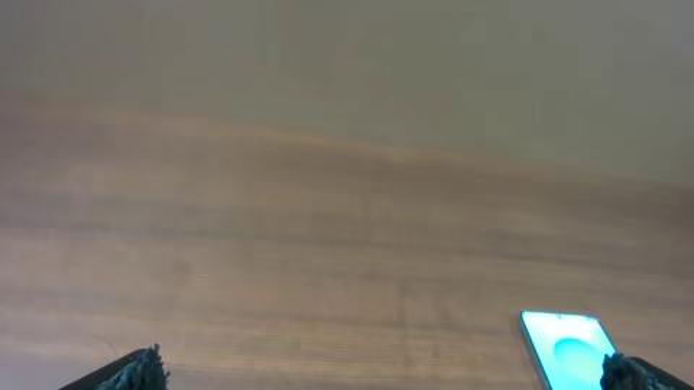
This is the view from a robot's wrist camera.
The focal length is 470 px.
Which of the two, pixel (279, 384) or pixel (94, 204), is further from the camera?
pixel (94, 204)
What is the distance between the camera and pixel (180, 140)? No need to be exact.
555 mm
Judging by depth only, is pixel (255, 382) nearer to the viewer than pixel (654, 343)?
yes
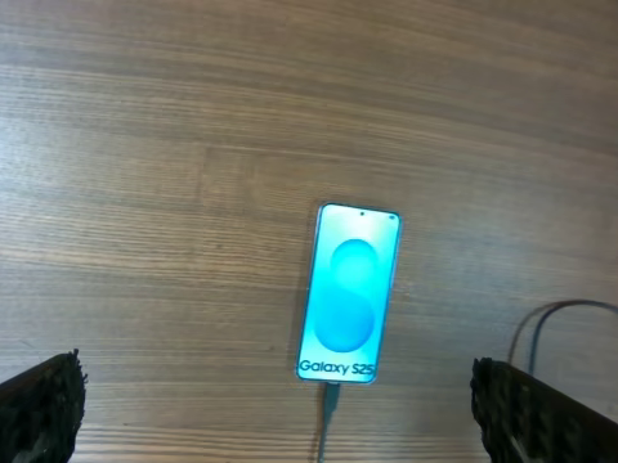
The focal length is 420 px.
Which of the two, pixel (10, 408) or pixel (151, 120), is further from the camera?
pixel (151, 120)
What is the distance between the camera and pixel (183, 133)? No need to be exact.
307 mm
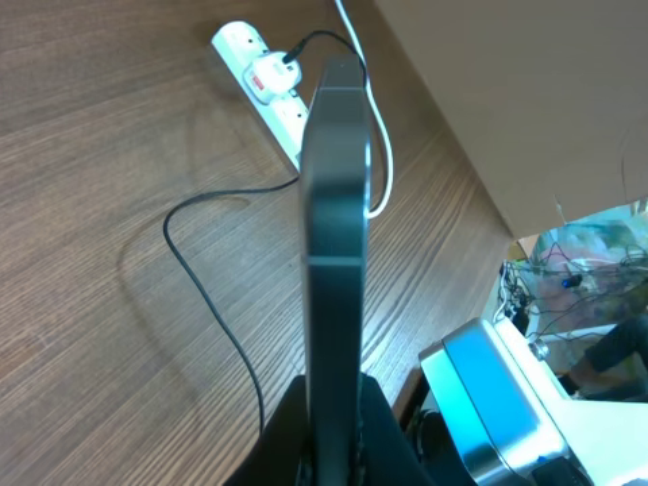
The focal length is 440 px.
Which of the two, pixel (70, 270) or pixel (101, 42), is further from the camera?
pixel (101, 42)
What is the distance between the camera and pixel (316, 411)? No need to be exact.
70 mm
